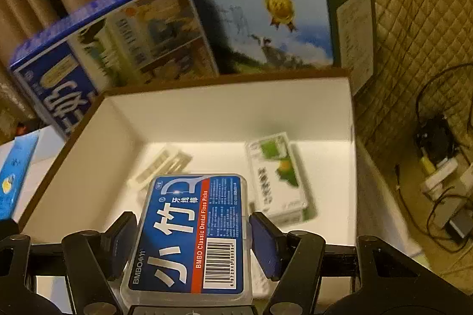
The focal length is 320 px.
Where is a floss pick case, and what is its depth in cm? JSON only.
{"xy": [194, 237], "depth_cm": 12.2}
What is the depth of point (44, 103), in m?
0.43
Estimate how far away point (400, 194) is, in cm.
61.6
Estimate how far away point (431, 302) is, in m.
0.05
